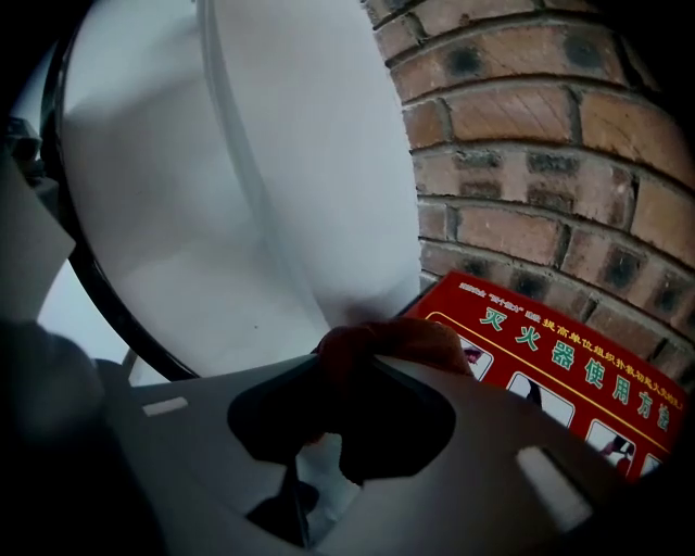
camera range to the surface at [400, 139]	16 centimetres
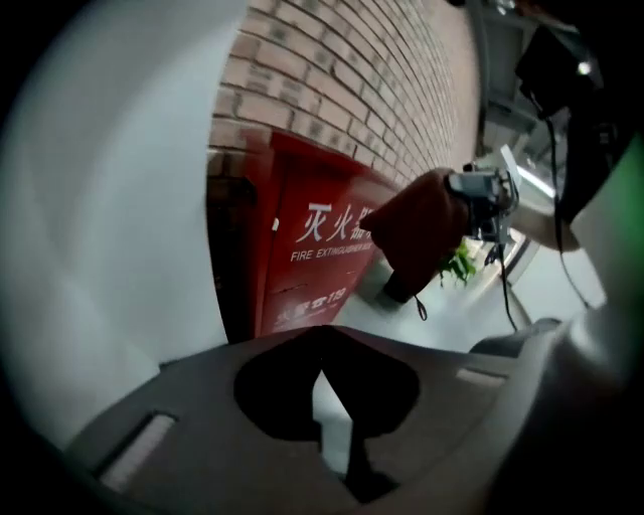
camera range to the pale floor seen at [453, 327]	92 centimetres
